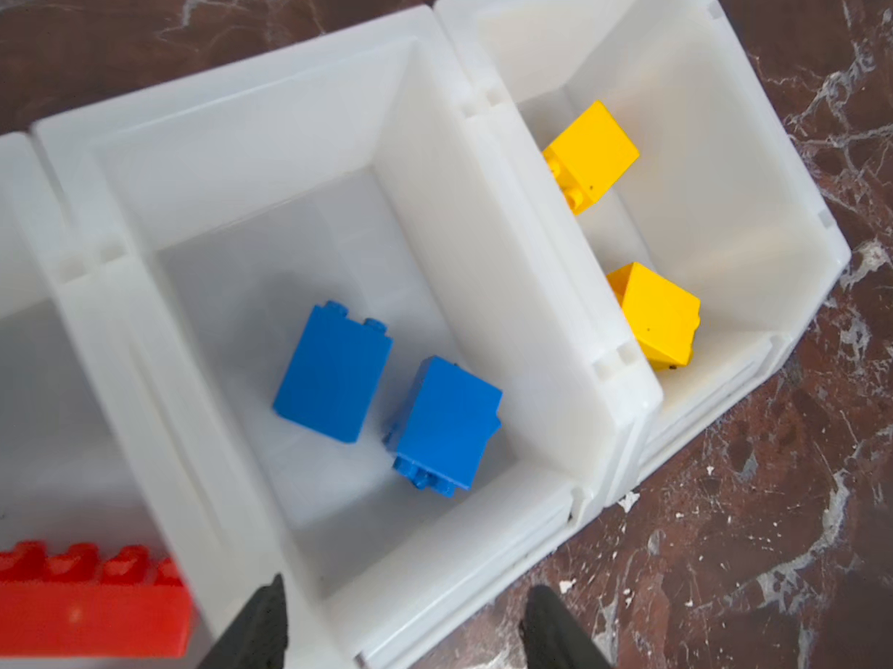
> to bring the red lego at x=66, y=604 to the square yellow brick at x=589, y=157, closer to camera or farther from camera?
Farther
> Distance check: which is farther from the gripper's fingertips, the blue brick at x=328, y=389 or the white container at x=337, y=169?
The white container
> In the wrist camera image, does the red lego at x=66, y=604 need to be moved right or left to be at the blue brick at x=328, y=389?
Right
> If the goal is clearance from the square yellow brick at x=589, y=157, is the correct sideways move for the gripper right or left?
Left
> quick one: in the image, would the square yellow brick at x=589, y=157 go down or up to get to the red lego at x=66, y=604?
Down
